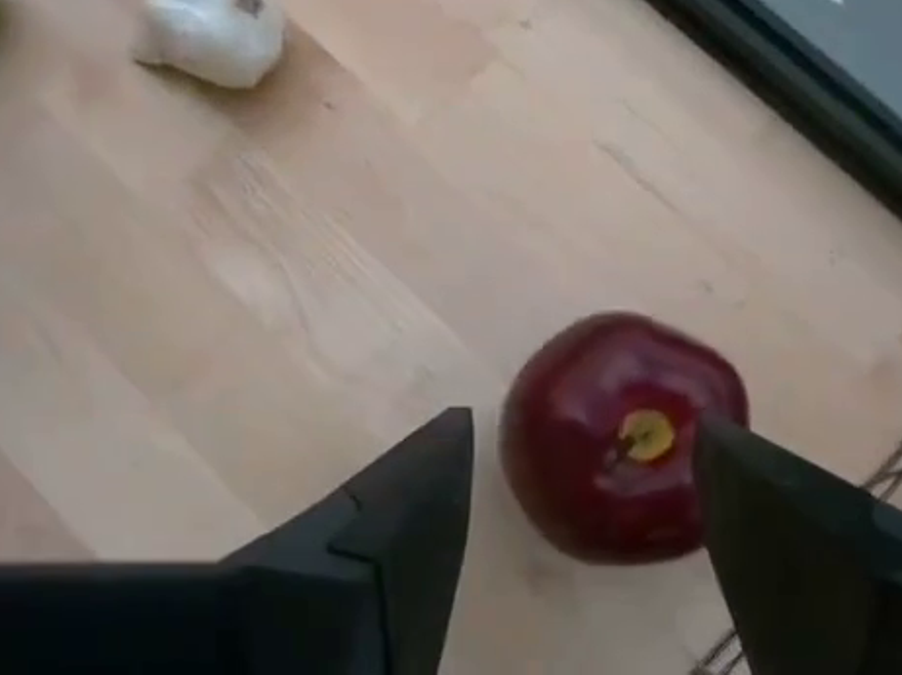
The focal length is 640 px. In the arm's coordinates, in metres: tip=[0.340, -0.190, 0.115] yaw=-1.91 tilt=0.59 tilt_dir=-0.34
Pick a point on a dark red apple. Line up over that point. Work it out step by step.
Dark red apple: at (615, 389)
Where the gripper would land: (573, 448)
Offset right in the picture: about 0.010 m
Offset up in the picture: about 0.015 m
Picture right, in the arm's axes = (cos(yaw), sin(yaw)) = (cos(-1.91), sin(-1.91)) = (-0.333, -0.943)
Picture up, in the arm's axes = (-sin(yaw), cos(yaw)) = (0.943, -0.333)
Move = offset right * picture right + offset up * picture up = 0.010 * (-0.333, -0.943) + 0.015 * (0.943, -0.333) = (0.011, -0.014) m
Target = tip + move = (0.340, -0.190) + (0.011, -0.014) = (0.351, -0.204) m
Length of the move = sqrt(0.011^2 + (-0.014)^2) = 0.018 m
Lined up before the move (within 0.02 m)? 0.018 < 0.02, so yes
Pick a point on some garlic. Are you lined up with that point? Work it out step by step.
Garlic: at (211, 14)
Where the gripper would land: (573, 448)
Offset right in the picture: about -0.123 m
Offset up in the picture: about 0.148 m
Picture right, in the arm's axes = (cos(yaw), sin(yaw)) = (cos(-1.91), sin(-1.91)) = (-0.333, -0.943)
Picture up, in the arm's axes = (-sin(yaw), cos(yaw)) = (0.943, -0.333)
Move = offset right * picture right + offset up * picture up = -0.123 * (-0.333, -0.943) + 0.148 * (0.943, -0.333) = (0.181, 0.067) m
Target = tip + move = (0.340, -0.190) + (0.181, 0.067) = (0.521, -0.123) m
Length of the move = sqrt(0.181^2 + 0.067^2) = 0.193 m
Lined up (within 0.02 m)? 0.193 >= 0.02, so no
